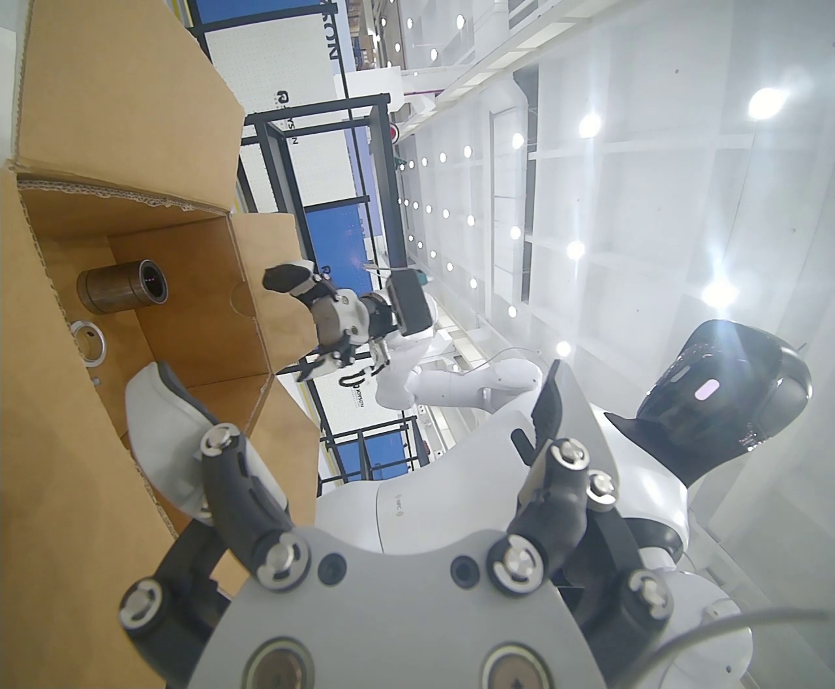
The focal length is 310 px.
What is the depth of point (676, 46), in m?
3.097
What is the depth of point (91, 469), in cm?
12.4
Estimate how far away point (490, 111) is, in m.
5.975
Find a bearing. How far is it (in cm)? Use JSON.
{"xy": [121, 287], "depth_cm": 32.1}
